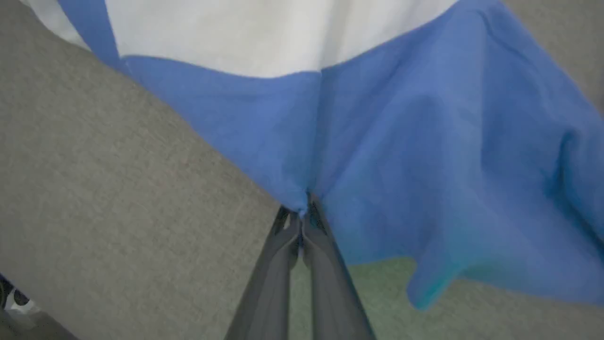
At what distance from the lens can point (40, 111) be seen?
0.10 m

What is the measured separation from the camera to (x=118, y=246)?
0.317ft

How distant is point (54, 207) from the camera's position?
3.75 inches

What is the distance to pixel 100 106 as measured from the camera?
100mm

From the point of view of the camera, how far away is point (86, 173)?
0.10 meters

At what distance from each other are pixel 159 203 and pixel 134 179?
0.048 feet

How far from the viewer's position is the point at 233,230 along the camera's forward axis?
99 millimetres

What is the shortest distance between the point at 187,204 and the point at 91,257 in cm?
4.7

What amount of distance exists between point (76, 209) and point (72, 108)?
0.146ft

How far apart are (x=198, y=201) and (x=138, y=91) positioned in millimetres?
55

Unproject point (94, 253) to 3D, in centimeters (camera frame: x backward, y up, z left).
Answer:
(-9.6, -3.6, 8.8)

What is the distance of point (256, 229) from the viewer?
0.10 meters

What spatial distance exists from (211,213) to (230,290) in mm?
34

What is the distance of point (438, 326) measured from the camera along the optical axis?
4.05 inches

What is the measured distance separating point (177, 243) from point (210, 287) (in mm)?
23

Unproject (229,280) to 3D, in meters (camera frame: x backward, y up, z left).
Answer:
(-0.098, -0.048, 0.030)

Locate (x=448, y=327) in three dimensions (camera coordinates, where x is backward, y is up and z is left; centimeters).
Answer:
(-10.2, -7.2, -6.7)

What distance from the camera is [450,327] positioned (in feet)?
0.33
